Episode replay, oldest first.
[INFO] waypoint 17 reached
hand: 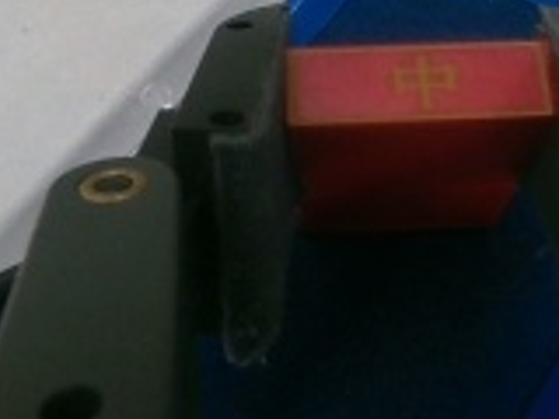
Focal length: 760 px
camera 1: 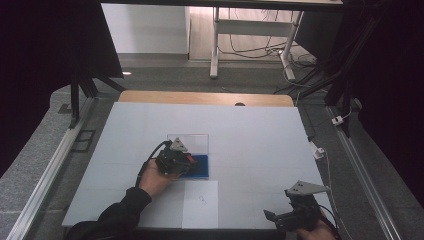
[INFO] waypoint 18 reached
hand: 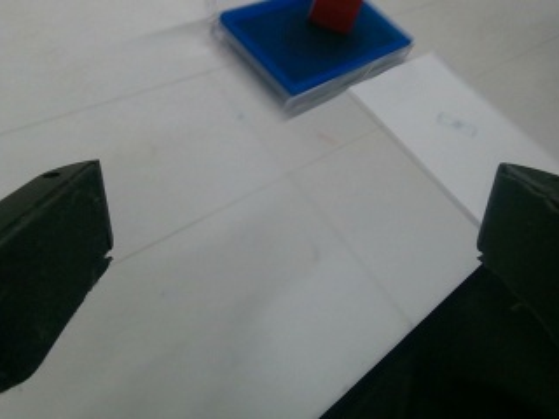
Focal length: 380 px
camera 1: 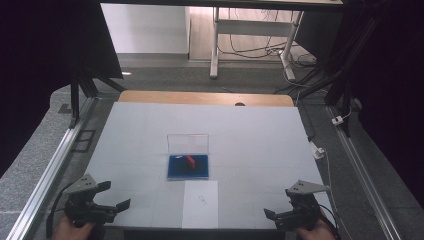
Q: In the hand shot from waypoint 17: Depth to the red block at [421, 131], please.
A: 95 mm.
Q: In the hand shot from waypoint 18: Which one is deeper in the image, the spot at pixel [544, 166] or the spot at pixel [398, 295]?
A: The spot at pixel [544, 166].
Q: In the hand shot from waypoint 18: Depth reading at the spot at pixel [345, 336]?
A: 184 mm.
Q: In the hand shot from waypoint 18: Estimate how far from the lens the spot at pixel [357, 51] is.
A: 279 mm.
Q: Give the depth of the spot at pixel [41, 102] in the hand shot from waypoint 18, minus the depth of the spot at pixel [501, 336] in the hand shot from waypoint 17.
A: 86 mm.
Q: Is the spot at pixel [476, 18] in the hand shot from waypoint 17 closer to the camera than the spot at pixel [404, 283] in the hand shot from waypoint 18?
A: Yes.
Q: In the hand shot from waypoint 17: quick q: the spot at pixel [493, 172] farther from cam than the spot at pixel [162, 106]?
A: No.
